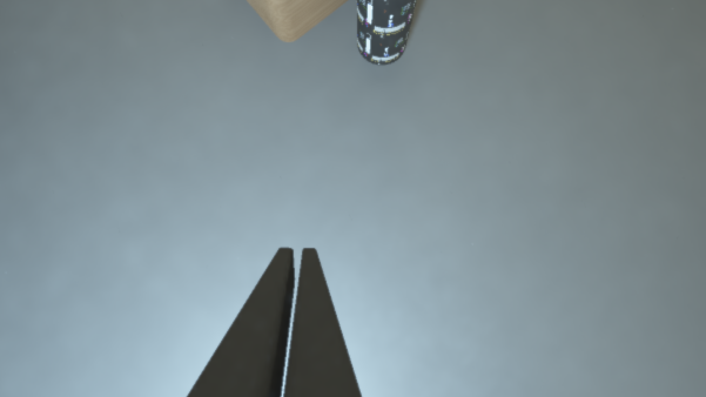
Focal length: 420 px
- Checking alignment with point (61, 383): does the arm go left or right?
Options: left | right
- left
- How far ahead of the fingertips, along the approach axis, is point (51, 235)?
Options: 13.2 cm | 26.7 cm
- 26.7 cm
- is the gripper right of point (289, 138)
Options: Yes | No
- Yes
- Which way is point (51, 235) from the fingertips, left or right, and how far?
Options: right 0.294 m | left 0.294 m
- left 0.294 m
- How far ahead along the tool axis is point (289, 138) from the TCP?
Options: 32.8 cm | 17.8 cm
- 32.8 cm
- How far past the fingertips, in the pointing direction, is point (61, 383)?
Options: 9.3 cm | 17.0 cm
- 17.0 cm
